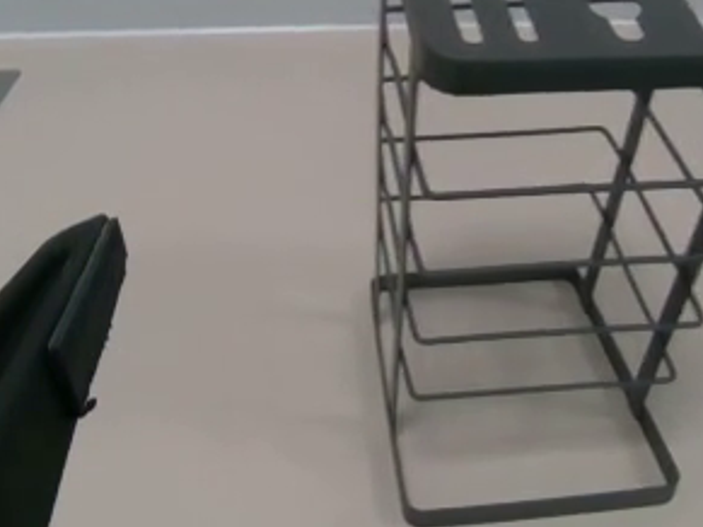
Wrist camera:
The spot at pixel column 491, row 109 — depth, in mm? Estimated at 571 mm.
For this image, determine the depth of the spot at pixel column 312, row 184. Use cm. 50.8 cm or so.
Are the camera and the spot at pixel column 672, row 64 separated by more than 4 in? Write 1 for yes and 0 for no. 1
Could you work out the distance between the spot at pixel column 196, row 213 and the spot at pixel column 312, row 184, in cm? Estimated: 7.6 cm.
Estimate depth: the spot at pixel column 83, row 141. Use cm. 55.5 cm, roughly.
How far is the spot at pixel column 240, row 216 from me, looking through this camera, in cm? Around 48.2 cm.
